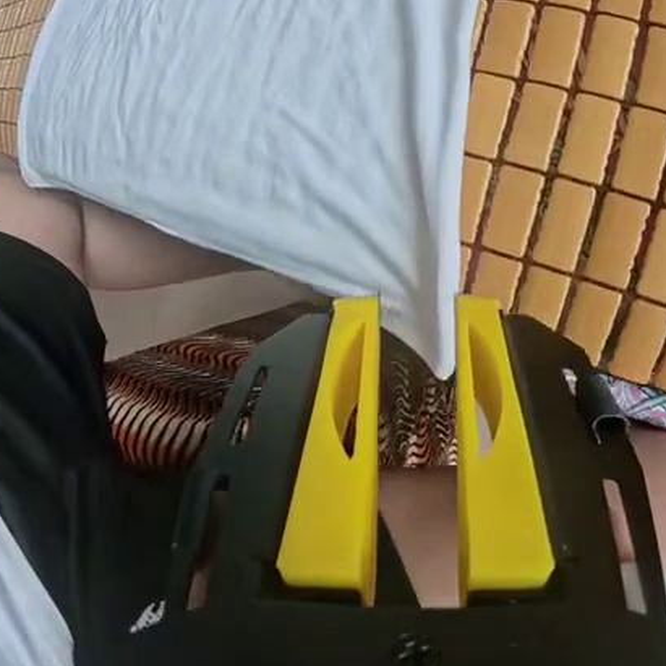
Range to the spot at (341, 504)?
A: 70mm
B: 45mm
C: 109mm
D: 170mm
A
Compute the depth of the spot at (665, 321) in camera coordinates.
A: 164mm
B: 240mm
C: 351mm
A
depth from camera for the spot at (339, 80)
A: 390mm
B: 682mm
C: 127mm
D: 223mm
D
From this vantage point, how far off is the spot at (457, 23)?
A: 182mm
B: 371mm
A
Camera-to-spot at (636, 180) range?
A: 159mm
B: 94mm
A
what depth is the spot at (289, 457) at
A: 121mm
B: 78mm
B
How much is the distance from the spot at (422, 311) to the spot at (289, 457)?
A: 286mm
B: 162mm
B
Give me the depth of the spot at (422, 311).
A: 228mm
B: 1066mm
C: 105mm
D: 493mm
A
